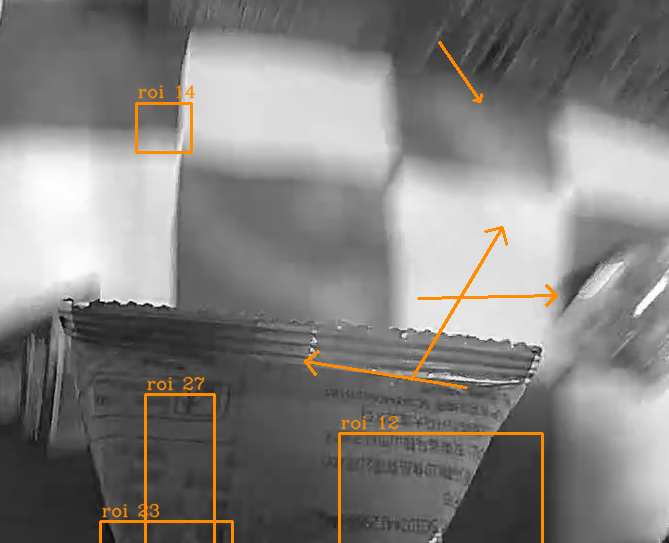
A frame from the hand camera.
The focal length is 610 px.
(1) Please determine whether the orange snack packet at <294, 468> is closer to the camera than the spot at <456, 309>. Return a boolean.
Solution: true
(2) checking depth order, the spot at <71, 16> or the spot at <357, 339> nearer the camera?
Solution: the spot at <357, 339>
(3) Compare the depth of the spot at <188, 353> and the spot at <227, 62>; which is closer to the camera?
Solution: the spot at <188, 353>
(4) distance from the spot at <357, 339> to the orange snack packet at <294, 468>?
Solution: 21 mm
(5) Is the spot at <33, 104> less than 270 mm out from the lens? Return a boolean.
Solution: true
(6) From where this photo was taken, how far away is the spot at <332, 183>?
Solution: 225 mm
